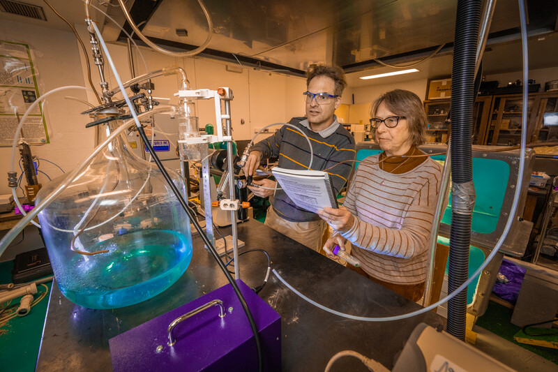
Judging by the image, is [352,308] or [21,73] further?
[21,73]

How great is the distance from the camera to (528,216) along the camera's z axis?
2475 mm

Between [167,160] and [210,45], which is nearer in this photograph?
[210,45]

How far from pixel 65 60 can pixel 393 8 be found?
313 centimetres

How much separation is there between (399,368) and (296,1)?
1613mm

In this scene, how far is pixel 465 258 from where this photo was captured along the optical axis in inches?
17.8

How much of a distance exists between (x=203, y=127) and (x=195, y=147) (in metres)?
3.35

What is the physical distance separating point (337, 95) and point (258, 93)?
348 cm

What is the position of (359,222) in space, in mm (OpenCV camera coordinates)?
(298, 137, 827)

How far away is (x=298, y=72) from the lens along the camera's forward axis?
3.25m

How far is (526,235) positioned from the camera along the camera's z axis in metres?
1.55

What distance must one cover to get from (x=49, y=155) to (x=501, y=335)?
174 inches

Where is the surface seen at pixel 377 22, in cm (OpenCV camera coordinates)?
(67, -111, 152)

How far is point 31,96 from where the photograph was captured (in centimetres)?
226

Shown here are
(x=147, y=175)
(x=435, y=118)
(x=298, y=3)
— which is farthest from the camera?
(x=435, y=118)

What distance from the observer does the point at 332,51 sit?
2.17 metres

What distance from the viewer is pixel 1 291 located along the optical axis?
1810 mm

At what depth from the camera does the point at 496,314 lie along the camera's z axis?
1.85 meters

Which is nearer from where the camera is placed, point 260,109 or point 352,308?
point 352,308

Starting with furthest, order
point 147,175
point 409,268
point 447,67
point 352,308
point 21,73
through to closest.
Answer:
point 447,67
point 21,73
point 409,268
point 147,175
point 352,308

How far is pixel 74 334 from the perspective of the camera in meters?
0.56

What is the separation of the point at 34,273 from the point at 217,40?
2.65m

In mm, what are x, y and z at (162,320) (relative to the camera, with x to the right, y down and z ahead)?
(-247, 283, 472)
